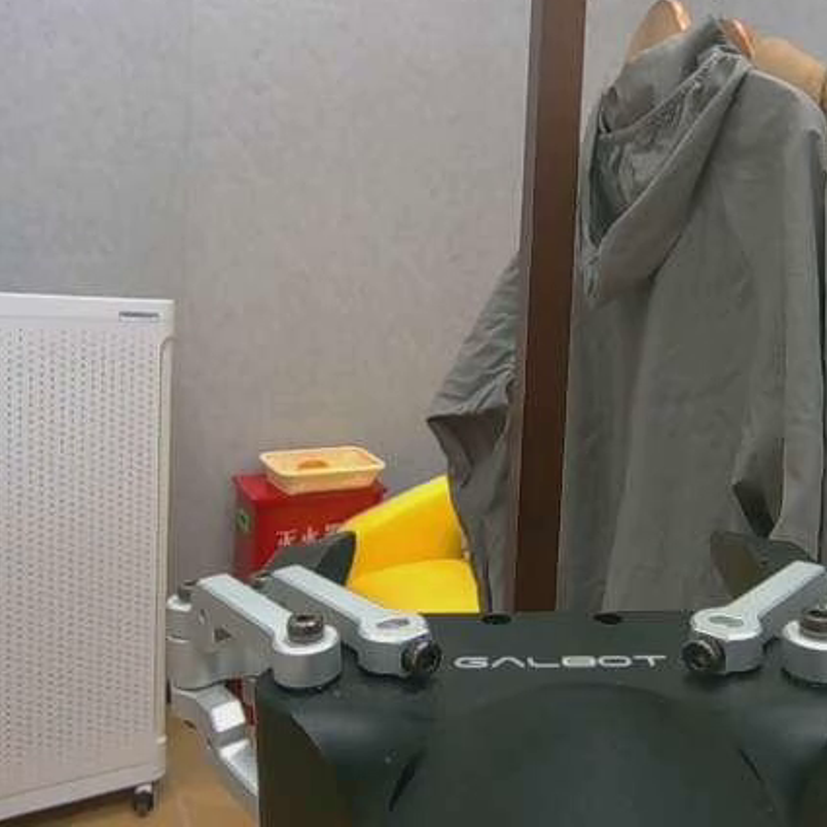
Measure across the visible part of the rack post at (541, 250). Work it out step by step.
Physical size ≈ 3.8 cm
Edges: (521, 250), (573, 252)
Apparent size = √((573 − 521)² + (252 − 250)²) = 52 px
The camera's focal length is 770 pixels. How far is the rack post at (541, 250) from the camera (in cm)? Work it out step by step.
Distance = focal length × physical size ÷ apparent size = 770 × 3.8 ÷ 52 = 56.3 cm
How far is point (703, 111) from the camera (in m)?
0.503
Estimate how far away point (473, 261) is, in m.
2.283
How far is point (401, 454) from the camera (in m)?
2.229
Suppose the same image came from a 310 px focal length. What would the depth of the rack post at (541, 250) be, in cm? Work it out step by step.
Distance = focal length × physical size ÷ apparent size = 310 × 3.8 ÷ 52 = 22.7 cm
